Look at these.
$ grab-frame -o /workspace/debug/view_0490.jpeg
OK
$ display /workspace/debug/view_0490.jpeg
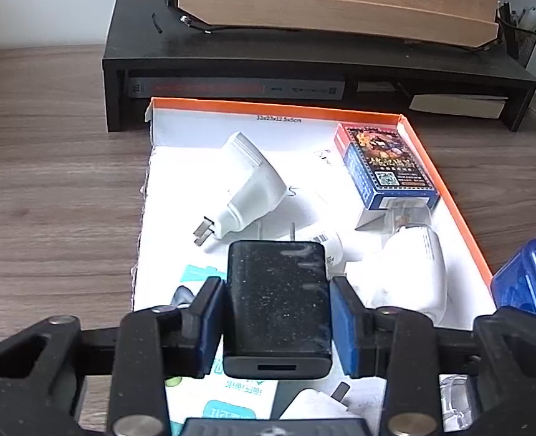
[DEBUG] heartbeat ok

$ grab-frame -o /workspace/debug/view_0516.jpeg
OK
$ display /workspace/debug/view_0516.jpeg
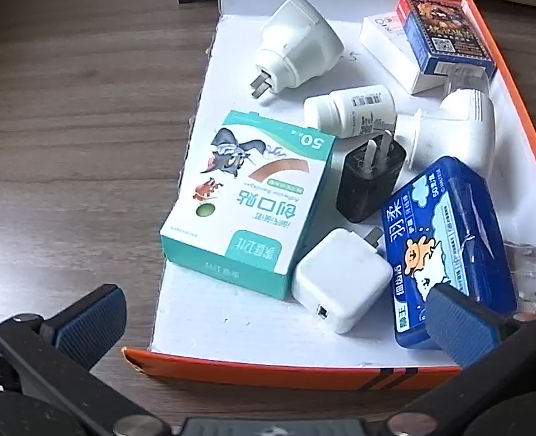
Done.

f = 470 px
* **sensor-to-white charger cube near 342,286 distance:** 22.9 centimetres
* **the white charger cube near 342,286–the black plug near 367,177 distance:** 6.3 centimetres
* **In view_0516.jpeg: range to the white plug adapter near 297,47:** 31.4 centimetres
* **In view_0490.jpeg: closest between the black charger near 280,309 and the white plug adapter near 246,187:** the black charger
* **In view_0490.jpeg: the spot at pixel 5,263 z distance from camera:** 29.6 centimetres
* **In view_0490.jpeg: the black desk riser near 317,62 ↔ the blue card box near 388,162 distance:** 12.6 centimetres
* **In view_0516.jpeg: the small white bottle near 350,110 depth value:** 29.5 centimetres
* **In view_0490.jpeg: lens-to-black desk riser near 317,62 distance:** 41.8 centimetres
